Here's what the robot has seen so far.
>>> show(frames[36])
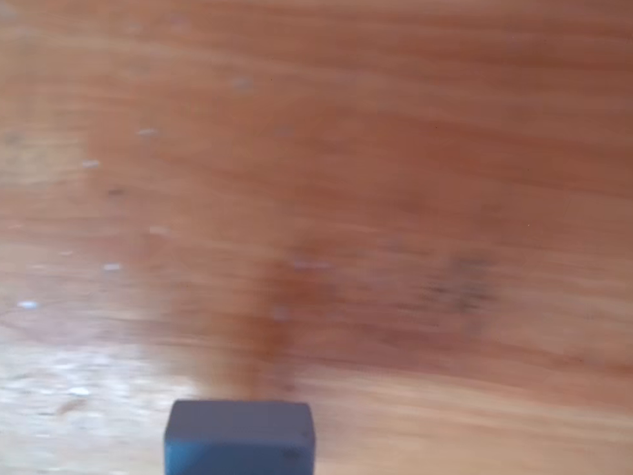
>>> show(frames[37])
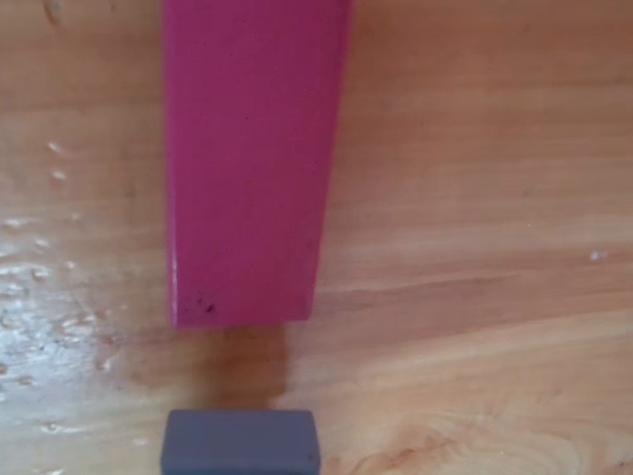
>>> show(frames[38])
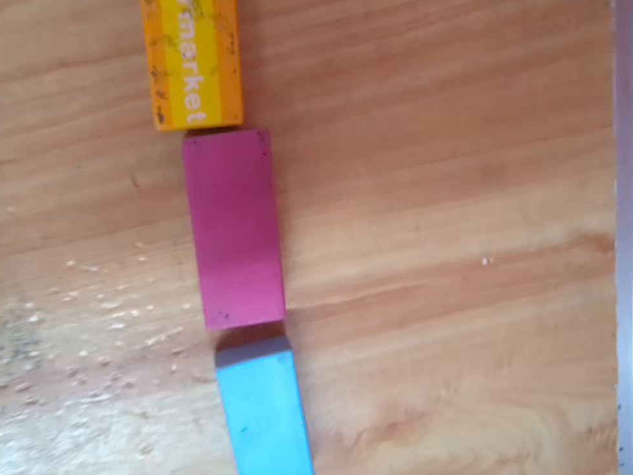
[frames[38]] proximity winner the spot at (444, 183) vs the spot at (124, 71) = spot at (124, 71)
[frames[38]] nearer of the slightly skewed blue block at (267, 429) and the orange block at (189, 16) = orange block
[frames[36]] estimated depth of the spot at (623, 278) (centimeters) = 14.7
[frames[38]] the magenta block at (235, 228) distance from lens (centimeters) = 14.3
